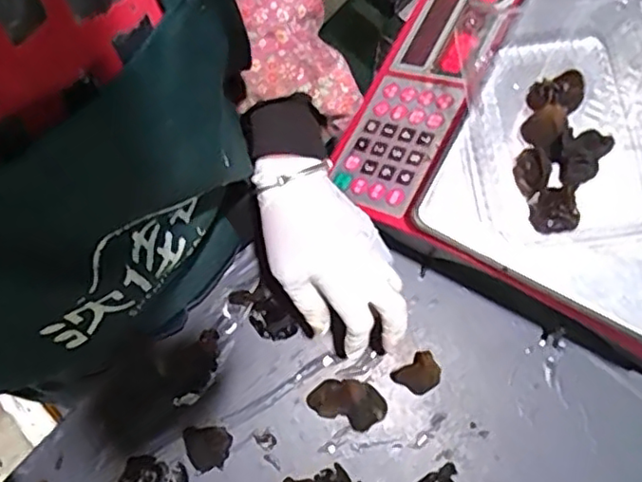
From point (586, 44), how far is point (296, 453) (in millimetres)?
392

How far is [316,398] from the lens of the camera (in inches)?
20.20

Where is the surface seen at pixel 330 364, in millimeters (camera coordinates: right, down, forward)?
(8, 104, 527)

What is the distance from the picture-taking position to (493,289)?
538mm

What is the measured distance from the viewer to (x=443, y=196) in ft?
1.50

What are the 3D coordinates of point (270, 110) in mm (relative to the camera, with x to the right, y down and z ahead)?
(-34, -88, 425)

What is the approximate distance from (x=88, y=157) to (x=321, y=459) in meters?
0.33

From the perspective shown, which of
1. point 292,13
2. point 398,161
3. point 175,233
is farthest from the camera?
point 398,161

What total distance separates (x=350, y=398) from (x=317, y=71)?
0.26m

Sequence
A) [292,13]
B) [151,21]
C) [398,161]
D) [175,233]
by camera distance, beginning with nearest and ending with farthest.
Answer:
[151,21] → [175,233] → [292,13] → [398,161]

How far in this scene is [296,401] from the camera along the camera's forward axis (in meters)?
0.52

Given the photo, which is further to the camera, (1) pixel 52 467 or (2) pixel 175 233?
(1) pixel 52 467

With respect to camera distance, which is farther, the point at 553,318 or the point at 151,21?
the point at 553,318

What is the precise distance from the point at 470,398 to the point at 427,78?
10.60 inches

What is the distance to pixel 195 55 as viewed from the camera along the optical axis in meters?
0.29

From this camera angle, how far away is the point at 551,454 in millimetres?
520

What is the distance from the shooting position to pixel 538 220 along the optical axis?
1.444 ft

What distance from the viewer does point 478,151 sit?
17.97 inches

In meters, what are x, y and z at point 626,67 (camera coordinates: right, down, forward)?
(0.227, -0.129, 0.468)

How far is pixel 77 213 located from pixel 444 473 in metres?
0.36

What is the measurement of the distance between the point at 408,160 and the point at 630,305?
0.19 m

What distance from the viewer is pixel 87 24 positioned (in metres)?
0.25

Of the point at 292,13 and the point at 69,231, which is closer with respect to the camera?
the point at 69,231
